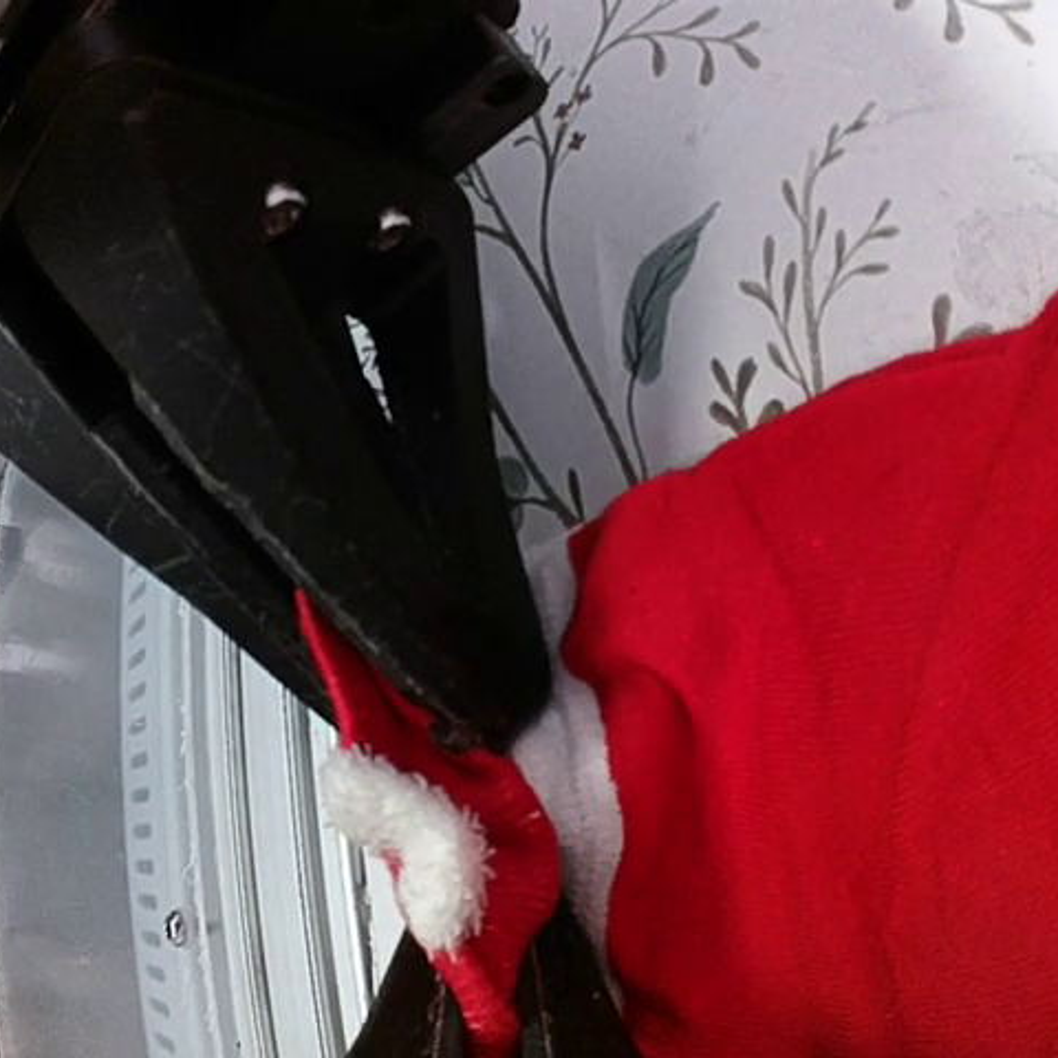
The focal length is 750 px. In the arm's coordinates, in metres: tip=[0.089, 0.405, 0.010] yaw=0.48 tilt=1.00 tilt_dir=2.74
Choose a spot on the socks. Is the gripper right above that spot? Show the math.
Socks: at (922, 706)
Where the gripper would land: (506, 905)
Gap right in the image: about 0.057 m
Gap up in the image: about 0.025 m
Image right, in the arm's axes = (cos(yaw), sin(yaw)) = (cos(0.48), sin(0.48)) = (0.887, 0.462)
Image up, in the arm's axes = (-sin(yaw), cos(yaw)) = (-0.462, 0.887)
Move = gap right * image right + gap up * image up = 0.057 * (0.887, 0.462) + 0.025 * (-0.462, 0.887) = (0.039, 0.049) m
Target = tip + move = (0.089, 0.405) + (0.039, 0.049) = (0.128, 0.454) m
Distance to move = sqrt(0.039^2 + 0.049^2) = 0.063 m
Lined up (within 0.02 m)? 0.063 >= 0.02, so no
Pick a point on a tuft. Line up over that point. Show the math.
Tuft: at (415, 843)
Where the gripper would land: (506, 905)
Gap right in the image: about 0.016 m (measured parallel to the ground, though from here the point appears left of the landing spot)
Gap up in the image: about 0.014 m
Image right, in the arm's axes = (cos(yaw), sin(yaw)) = (cos(0.48), sin(0.48)) = (0.887, 0.462)
Image up, in the arm's axes = (-sin(yaw), cos(yaw)) = (-0.462, 0.887)
Move = gap right * image right + gap up * image up = 0.016 * (0.887, 0.462) + 0.014 * (-0.462, 0.887) = (0.008, 0.020) m
Target = tip + move = (0.089, 0.405) + (0.008, 0.020) = (0.097, 0.425) m
Distance to move = sqrt(0.008^2 + 0.020^2) = 0.022 m
Already lined up (within 0.02 m)? 0.022 >= 0.02, so no
